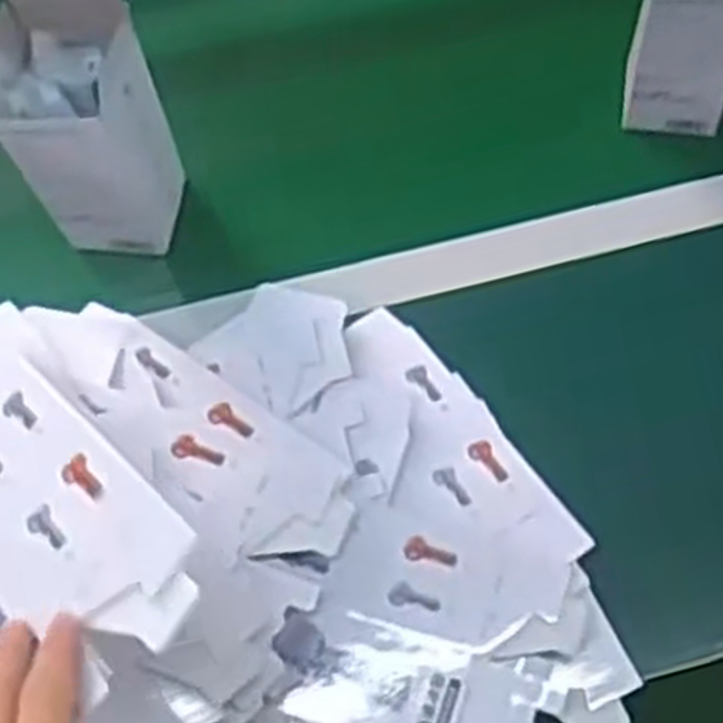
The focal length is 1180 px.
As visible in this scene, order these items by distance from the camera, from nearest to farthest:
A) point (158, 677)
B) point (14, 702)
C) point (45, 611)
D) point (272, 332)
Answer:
point (14, 702) < point (45, 611) < point (158, 677) < point (272, 332)

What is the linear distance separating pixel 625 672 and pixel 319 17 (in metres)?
0.859

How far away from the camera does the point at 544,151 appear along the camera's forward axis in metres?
1.415

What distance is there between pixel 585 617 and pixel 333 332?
250 millimetres

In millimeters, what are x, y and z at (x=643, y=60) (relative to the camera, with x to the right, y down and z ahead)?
(200, -214, 820)

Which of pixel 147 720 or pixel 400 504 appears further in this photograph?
pixel 400 504

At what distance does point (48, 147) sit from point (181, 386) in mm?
171

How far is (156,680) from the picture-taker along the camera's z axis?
0.635 m

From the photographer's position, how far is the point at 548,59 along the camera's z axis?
1.317 metres

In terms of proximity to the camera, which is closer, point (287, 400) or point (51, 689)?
point (51, 689)

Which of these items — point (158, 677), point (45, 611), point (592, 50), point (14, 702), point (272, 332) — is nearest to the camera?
point (14, 702)

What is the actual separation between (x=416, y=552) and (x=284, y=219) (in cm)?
77.6

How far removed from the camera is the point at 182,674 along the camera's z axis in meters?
0.636

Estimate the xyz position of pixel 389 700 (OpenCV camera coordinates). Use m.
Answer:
(0.017, 0.198, 0.698)

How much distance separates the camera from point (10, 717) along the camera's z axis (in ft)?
1.652

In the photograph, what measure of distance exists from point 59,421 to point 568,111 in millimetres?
907

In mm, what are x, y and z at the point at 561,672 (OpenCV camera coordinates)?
(122, 188, 713)

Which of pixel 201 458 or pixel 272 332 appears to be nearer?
pixel 201 458

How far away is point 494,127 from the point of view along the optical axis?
4.573 feet

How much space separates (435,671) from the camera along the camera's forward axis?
2.293 ft

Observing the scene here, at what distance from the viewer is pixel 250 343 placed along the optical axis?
2.623ft

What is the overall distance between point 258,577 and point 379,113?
2.676 feet

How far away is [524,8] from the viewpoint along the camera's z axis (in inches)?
50.45
